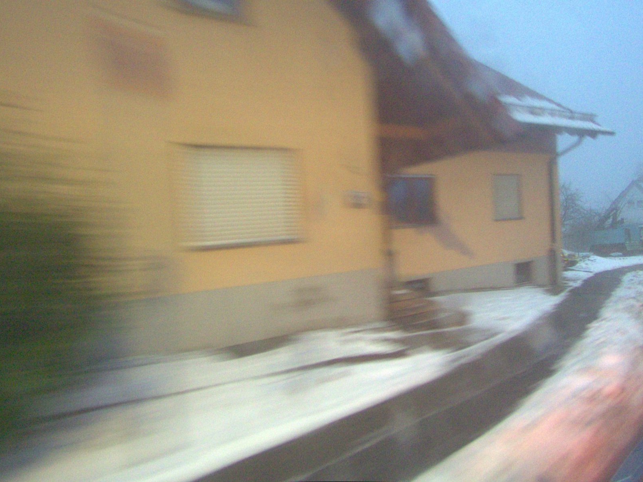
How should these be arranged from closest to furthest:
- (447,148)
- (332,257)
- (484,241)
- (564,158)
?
(332,257) → (447,148) → (484,241) → (564,158)

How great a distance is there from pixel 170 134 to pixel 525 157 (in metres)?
10.1

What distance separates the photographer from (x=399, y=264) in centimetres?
934

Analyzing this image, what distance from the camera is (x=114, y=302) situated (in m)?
4.56

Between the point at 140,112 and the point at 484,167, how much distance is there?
32.2 ft

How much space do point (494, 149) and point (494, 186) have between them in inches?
37.9

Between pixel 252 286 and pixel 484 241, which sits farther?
pixel 484 241

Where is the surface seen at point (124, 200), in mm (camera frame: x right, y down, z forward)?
(-2215, -445, 4604)

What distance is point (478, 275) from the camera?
10461 millimetres

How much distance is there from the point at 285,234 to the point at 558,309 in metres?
5.81

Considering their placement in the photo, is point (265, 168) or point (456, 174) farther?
point (456, 174)

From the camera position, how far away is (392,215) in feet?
30.5

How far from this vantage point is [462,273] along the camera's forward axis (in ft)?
33.5

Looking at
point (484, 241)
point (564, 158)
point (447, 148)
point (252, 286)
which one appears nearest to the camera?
point (252, 286)

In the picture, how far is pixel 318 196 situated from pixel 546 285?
340 inches

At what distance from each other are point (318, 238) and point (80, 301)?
114 inches

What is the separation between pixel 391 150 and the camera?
823cm

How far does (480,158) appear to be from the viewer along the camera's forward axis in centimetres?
1047

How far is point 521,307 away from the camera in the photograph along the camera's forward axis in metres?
7.70

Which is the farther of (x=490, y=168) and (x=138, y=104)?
(x=490, y=168)

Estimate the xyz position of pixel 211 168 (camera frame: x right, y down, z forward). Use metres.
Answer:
(-1.38, -0.88, 5.07)

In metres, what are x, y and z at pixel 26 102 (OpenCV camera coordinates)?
(-3.01, -1.36, 4.21)

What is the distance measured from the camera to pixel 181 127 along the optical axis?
4.85m
